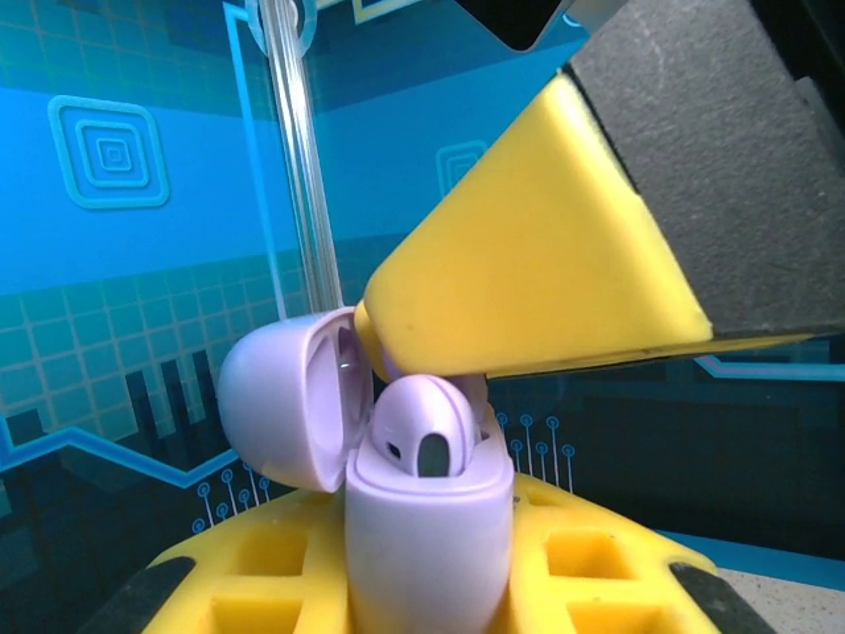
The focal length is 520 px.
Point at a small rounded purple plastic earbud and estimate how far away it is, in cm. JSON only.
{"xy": [423, 428], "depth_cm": 5.7}
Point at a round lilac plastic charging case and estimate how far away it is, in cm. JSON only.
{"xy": [429, 542], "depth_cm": 5.3}
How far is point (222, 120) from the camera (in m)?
0.686
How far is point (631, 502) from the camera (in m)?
0.665
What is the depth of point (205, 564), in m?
0.060
